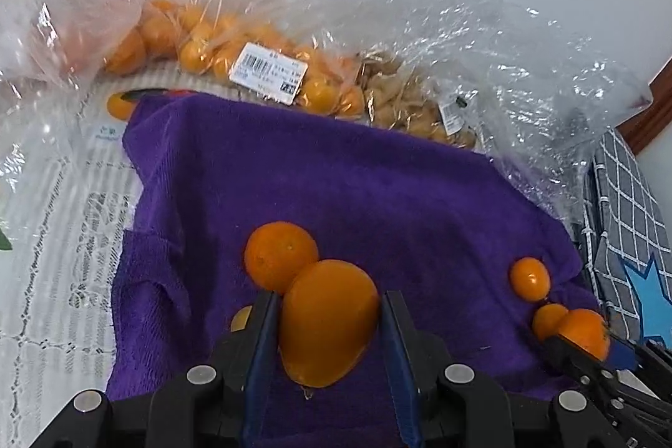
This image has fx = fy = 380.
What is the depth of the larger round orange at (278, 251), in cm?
20.3
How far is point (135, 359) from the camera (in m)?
0.136
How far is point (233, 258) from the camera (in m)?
0.212
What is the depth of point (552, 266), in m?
0.297
